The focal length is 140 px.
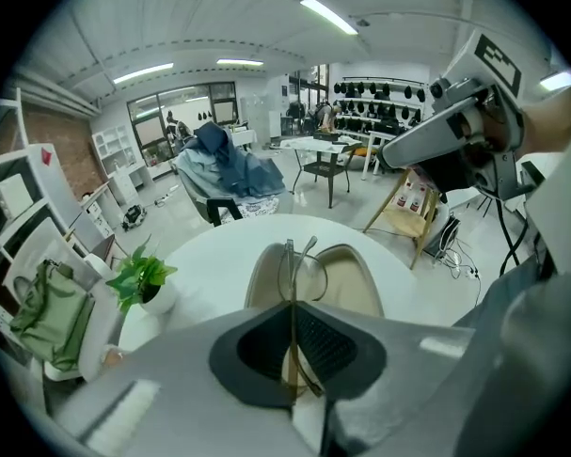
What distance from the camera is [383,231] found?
1145mm

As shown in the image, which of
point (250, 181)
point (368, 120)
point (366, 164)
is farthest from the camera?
point (368, 120)

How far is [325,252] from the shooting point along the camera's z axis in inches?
7.36

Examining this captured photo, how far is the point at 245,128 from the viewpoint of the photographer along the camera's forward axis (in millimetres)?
2166

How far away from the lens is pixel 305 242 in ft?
0.815

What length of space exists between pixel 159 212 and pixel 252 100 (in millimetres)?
4165

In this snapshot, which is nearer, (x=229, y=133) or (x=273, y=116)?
(x=229, y=133)

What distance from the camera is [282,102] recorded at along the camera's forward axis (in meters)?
3.839

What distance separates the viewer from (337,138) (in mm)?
1268

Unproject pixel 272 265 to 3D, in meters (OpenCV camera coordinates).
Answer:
(-0.015, 0.043, 0.159)

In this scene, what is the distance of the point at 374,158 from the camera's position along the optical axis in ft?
7.519

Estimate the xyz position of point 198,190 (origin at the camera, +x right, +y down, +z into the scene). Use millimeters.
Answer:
(-405, -177, 592)

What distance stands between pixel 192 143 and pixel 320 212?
1229 millimetres

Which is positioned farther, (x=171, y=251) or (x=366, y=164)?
(x=366, y=164)

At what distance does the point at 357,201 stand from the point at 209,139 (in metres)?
1.584

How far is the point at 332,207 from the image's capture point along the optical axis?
1508mm

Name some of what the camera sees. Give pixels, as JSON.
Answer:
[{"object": "case", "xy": [349, 281]}]

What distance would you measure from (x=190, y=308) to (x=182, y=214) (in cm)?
186.1
